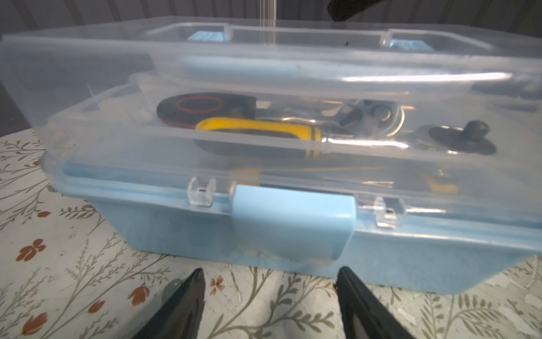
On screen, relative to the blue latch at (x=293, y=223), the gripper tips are lower.
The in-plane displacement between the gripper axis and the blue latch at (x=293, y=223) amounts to 0.4 inches to the right and 1.4 inches up.
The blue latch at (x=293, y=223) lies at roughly 2.9 inches from the camera.
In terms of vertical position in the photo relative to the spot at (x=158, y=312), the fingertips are further up.
